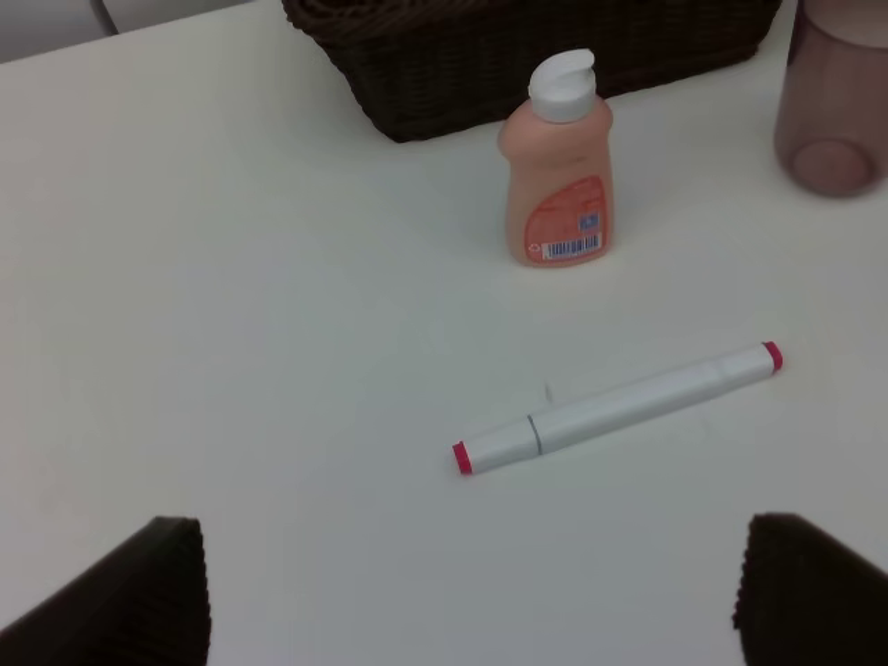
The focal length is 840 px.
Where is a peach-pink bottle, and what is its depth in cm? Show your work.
Position in the image: (558, 172)
Edge pixels: (505, 158), (609, 158)
Apparent span = 609 − 505 = 104 px
Real span ≈ 4.9 cm
Depth = focal length × real span / apparent span = 840 × 4.9 / 104 = 39.6 cm
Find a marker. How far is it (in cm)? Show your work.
Position in the image: (618, 405)
Edge pixels: (456, 461), (781, 353)
Apparent span = √((781 − 456)² + (461 − 353)²) = 342 px
Real span ≈ 15.7 cm
Depth = focal length × real span / apparent span = 840 × 15.7 / 342 = 38.6 cm
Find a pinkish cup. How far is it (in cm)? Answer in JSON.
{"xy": [833, 97], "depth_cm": 40.0}
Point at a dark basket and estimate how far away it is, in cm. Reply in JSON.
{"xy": [486, 57], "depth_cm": 46.4}
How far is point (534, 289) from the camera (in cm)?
43.9
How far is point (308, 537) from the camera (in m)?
0.373
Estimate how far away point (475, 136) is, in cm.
50.8
